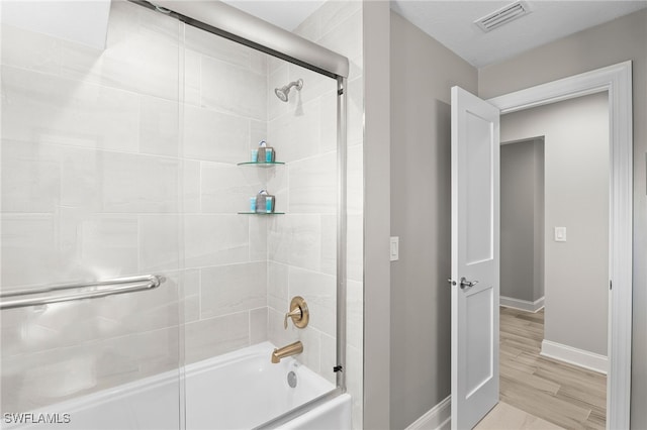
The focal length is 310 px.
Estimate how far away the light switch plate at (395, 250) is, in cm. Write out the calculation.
Edges: (394, 236), (394, 261)
Real span ≈ 13.4 cm
Apparent span = 261 − 236 = 25 px
Depth = focal length × real span ÷ apparent span = 310 × 13.4 ÷ 25 = 166.2 cm
